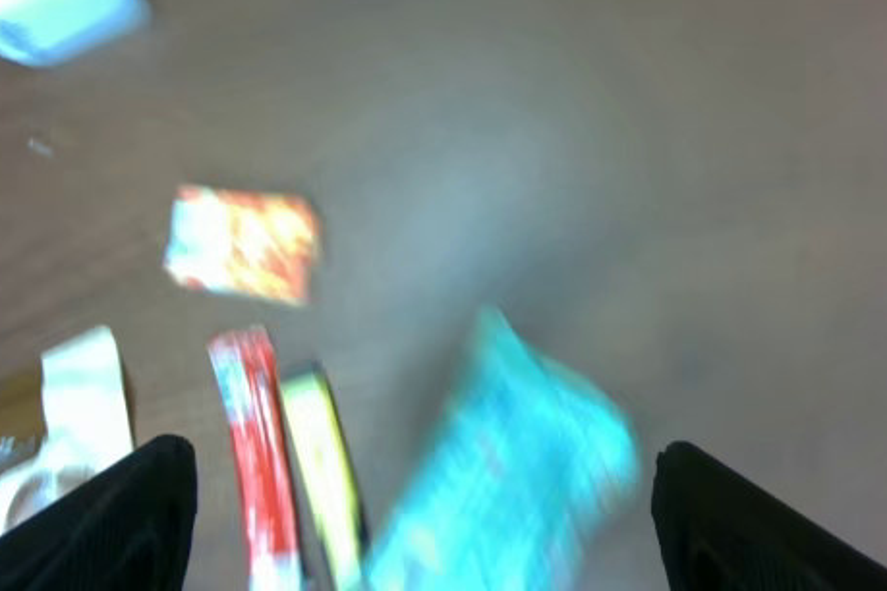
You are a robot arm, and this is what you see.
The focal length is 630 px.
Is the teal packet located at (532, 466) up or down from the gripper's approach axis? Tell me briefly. It's down in the gripper's frame.
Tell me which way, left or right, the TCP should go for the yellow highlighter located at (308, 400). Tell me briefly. Left.
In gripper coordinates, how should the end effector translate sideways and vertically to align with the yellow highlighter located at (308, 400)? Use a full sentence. It's 7.0 cm left and 16.0 cm down in the gripper's frame.
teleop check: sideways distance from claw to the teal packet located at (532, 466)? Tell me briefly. Maybe 3.9 cm right.
